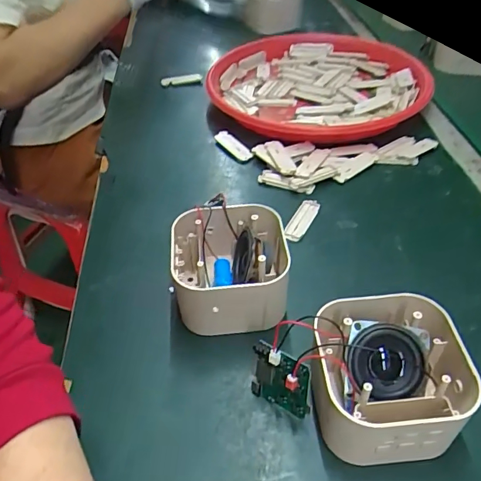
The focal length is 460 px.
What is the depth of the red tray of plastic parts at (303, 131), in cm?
61.9
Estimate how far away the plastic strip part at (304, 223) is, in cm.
44.4
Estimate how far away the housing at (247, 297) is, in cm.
36.7
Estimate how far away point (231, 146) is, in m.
0.54
